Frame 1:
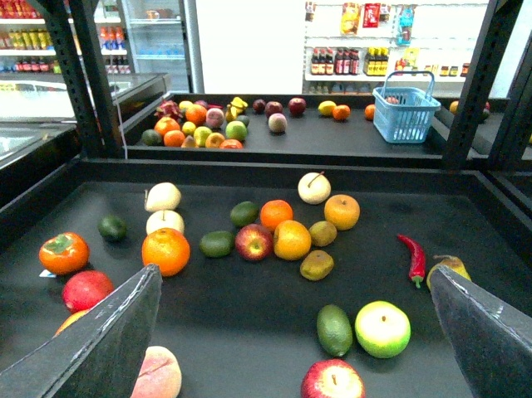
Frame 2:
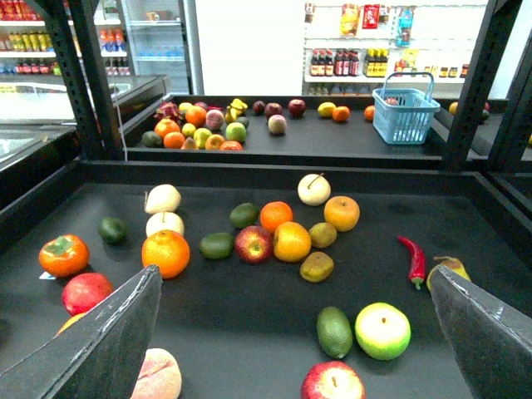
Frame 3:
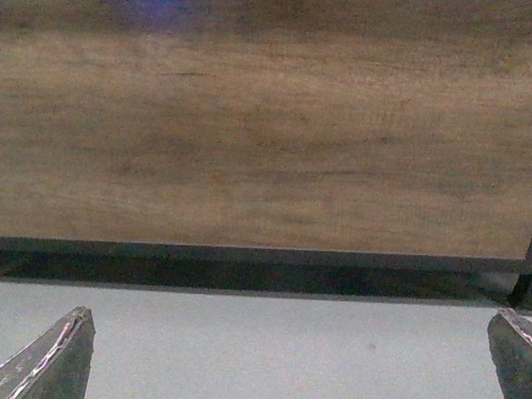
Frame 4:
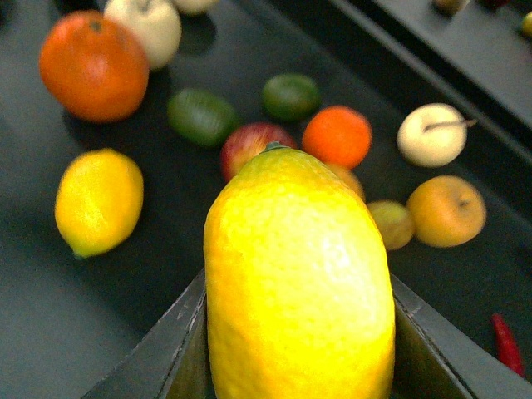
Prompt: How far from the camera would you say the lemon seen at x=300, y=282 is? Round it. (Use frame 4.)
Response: About 7 cm.

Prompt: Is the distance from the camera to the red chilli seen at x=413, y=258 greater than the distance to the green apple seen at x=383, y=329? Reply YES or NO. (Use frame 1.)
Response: YES

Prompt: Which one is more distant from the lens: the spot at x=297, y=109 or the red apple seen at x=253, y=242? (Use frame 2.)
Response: The more distant is the spot at x=297, y=109.

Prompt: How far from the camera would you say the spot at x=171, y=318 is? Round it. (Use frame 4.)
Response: The depth is 7 cm.

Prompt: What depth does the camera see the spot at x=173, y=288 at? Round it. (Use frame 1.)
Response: The spot at x=173, y=288 sits about 66 cm away.

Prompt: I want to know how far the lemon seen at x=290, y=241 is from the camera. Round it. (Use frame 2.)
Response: Close to 69 cm.

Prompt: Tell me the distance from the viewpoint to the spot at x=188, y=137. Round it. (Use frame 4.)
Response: 36 cm from the camera.

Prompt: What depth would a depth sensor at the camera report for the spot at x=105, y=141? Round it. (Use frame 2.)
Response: I'd estimate 104 cm.

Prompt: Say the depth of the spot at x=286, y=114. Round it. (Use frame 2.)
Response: It's about 170 cm away.

